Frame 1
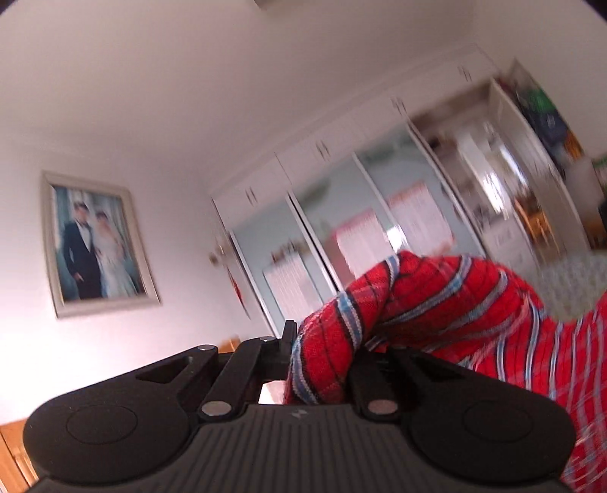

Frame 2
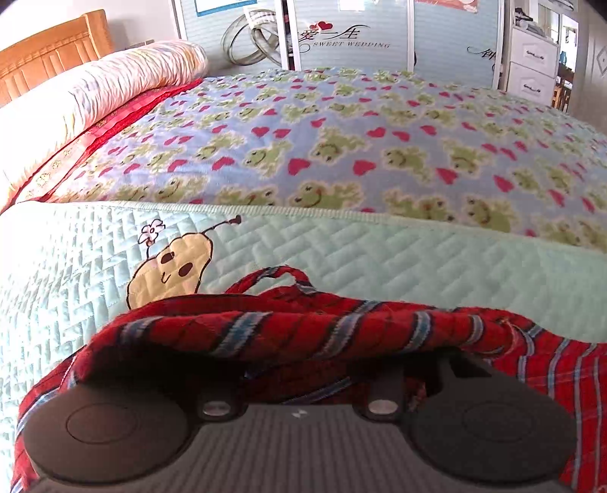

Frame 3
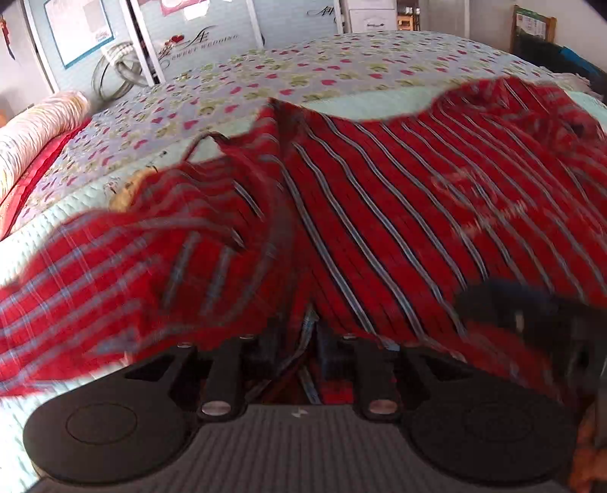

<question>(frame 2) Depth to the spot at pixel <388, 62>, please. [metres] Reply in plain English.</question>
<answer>It's about 1.29 m away.</answer>
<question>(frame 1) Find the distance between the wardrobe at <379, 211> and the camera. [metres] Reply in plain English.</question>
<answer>It's roughly 2.22 m from the lens.</answer>
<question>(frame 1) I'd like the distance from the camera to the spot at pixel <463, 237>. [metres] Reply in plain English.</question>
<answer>It's about 2.01 m away.</answer>
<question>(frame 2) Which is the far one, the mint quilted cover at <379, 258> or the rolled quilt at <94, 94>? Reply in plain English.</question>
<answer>The rolled quilt, by depth.</answer>
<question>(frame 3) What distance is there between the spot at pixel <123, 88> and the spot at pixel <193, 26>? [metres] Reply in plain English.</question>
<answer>~0.62 m</answer>
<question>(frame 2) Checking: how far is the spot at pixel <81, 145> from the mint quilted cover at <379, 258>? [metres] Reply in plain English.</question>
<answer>0.75 m or so.</answer>
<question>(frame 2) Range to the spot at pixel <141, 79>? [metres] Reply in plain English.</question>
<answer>About 0.65 m.</answer>
